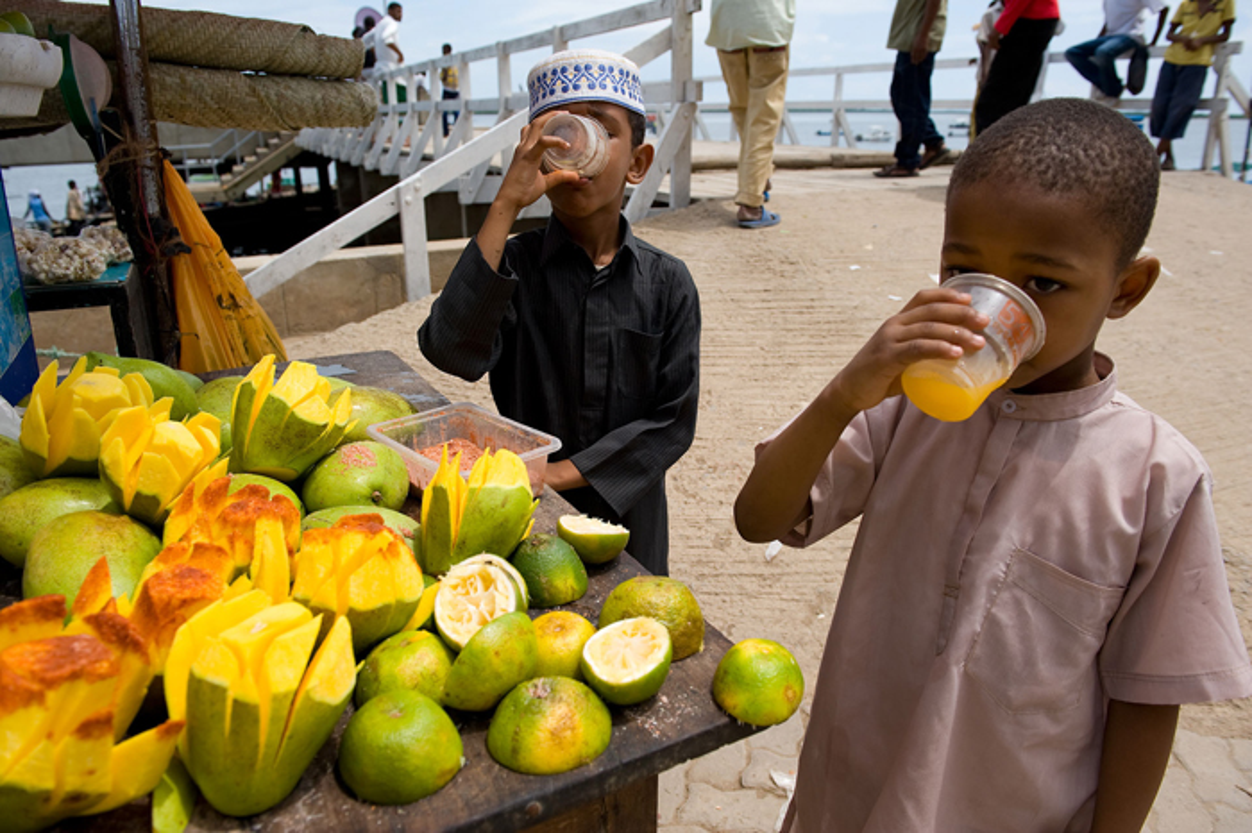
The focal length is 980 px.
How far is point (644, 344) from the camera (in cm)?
102.3
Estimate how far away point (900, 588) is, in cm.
71.0
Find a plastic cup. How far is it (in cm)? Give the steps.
Pixel: (984, 363)
Opposite edges: (929, 415), (1025, 294)
Apparent size = √((1025 − 929)² + (415 − 294)²) = 154 px
Actual size ≈ 8.8 cm
Depth = focal length × actual size / apparent size = 980 × 8.8 / 154 = 56.0 cm
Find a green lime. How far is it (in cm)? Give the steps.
Pixel: (549, 726)
Opposite edges: (487, 739), (610, 717)
Apparent size = √((610 − 487)² + (739 − 717)²) = 125 px
Actual size ≈ 6.7 cm
Depth = focal length × actual size / apparent size = 980 × 6.7 / 125 = 52.5 cm
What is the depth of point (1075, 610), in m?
0.630
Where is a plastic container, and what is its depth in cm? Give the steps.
Pixel: (469, 431)
Opposite edges: (365, 431), (560, 445)
Apparent size = √((560 − 365)² + (445 − 431)²) = 196 px
Actual size ≈ 17.4 cm
Depth = focal length × actual size / apparent size = 980 × 17.4 / 196 = 87.0 cm
